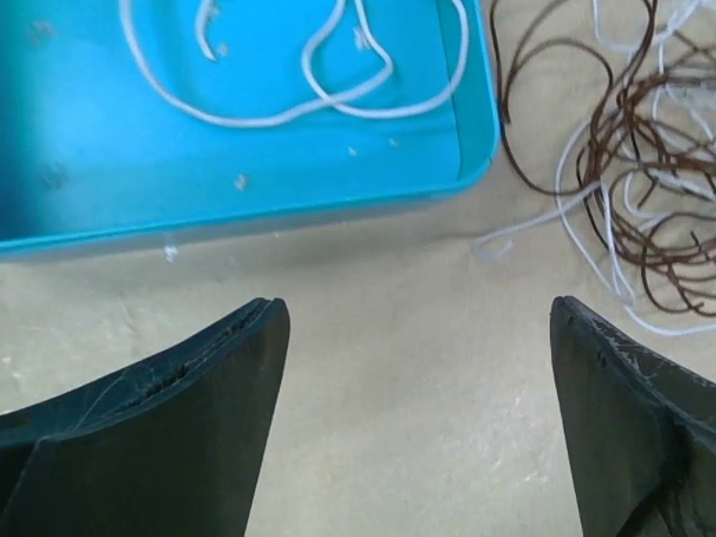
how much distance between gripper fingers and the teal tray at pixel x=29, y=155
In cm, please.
about 16.8 centimetres
